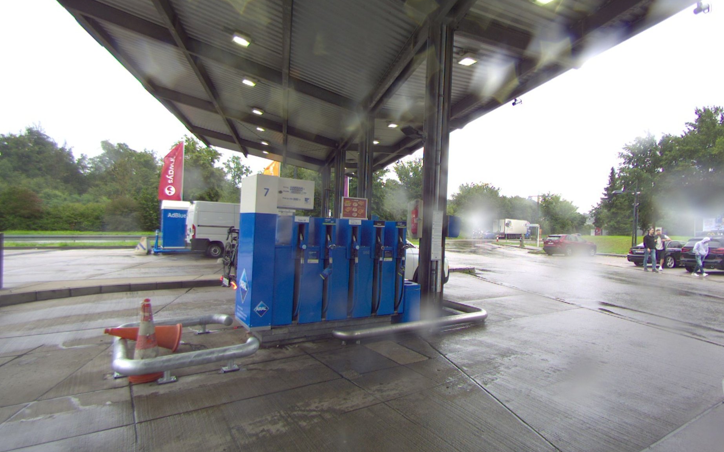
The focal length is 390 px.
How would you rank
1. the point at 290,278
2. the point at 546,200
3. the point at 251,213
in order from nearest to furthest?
the point at 251,213 → the point at 290,278 → the point at 546,200

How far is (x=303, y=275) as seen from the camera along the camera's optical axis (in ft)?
16.2

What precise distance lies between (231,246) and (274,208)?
658 mm

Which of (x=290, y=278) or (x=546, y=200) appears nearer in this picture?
(x=290, y=278)

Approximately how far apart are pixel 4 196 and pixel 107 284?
3779 centimetres

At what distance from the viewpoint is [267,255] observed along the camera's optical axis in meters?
4.69

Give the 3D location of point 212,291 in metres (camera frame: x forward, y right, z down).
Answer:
(8.23, -3.18, 1.32)

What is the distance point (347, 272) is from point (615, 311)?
5374 millimetres

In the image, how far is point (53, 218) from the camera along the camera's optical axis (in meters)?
36.4

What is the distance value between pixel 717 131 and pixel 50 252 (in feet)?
192

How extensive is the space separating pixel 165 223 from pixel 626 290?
18590mm

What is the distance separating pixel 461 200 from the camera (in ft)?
251

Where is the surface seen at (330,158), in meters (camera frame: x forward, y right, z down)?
(21.82, -1.78, -3.66)

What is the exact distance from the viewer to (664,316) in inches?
266

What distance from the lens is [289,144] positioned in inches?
814

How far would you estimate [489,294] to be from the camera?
849 cm

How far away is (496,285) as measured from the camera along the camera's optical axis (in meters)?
9.76

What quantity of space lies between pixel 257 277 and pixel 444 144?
381 centimetres

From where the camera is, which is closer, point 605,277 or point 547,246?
point 605,277

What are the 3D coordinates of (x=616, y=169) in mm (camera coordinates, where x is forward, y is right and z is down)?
(50358, 33434, -7161)

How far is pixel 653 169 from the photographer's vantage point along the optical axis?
165ft

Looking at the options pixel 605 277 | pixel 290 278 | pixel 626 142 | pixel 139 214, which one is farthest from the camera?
pixel 626 142

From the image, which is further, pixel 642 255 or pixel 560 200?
pixel 560 200
